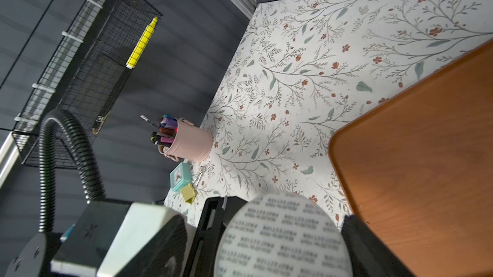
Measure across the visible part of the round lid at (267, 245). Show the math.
Physical span ≈ 4.5 cm
Opposite edges: (219, 245), (345, 245)
Apparent span = 345 - 219 = 126 px
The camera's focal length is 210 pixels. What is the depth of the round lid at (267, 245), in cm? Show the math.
Depth = focal length · physical span / apparent span = 210 · 4.5 / 126 = 7.5 cm
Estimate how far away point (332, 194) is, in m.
0.357
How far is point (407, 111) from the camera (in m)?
0.323
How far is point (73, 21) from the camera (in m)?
0.471
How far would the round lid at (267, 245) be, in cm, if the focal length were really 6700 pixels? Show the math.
Depth = focal length · physical span / apparent span = 6700 · 4.5 / 126 = 239.3 cm
